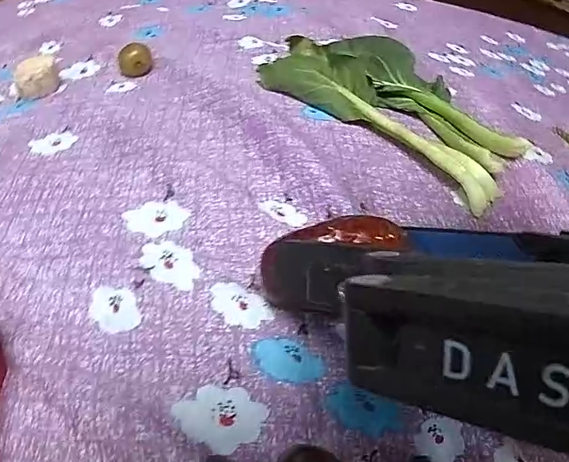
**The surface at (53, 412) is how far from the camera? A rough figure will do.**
13 centimetres.

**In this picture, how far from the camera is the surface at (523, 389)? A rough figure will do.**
6 centimetres.

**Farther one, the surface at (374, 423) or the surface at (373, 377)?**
The surface at (374, 423).

